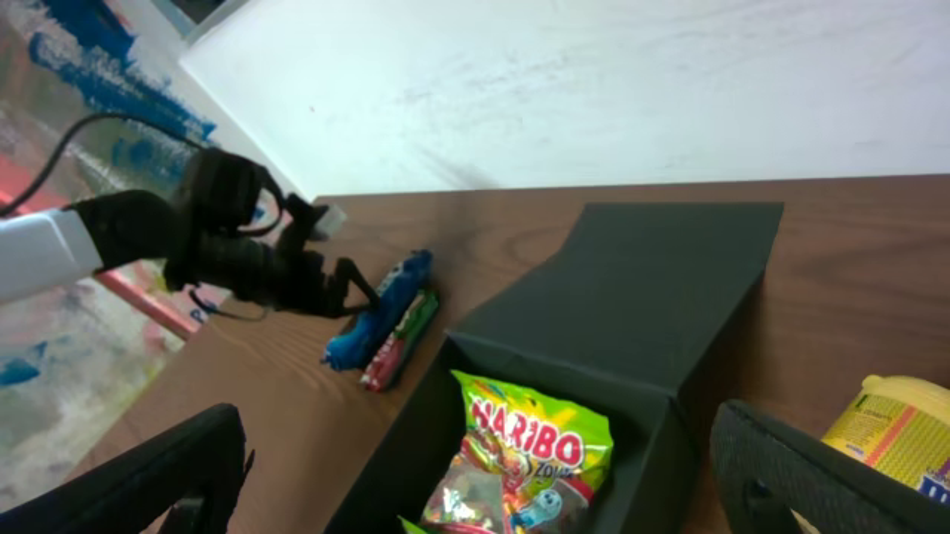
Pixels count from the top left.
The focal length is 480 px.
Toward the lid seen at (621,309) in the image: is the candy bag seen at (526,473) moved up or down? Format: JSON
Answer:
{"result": "up"}
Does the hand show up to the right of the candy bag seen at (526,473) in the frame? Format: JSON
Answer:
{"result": false}
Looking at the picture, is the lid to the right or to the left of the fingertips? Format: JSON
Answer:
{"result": "right"}
